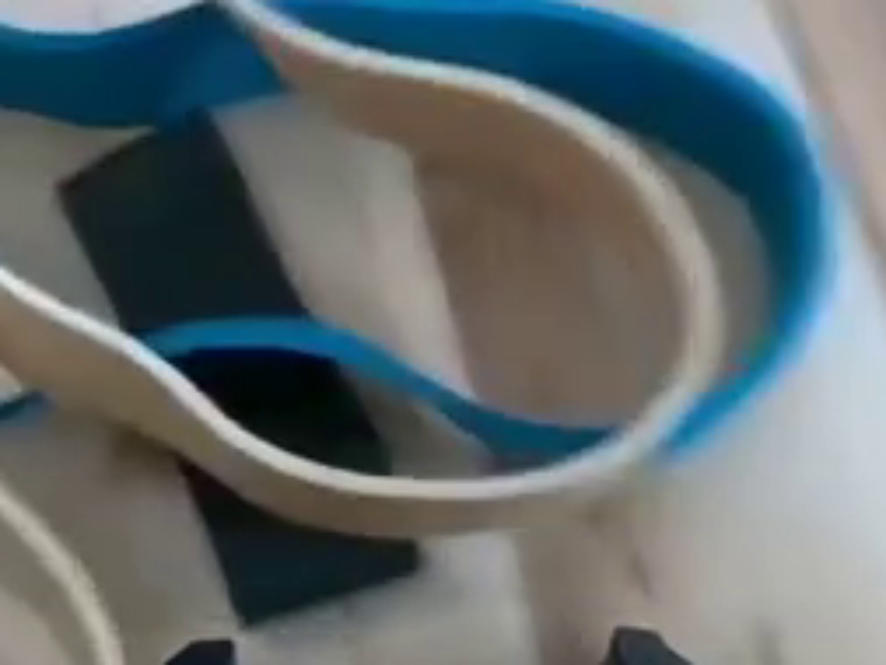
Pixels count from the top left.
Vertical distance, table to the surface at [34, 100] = 0.0 centimetres.
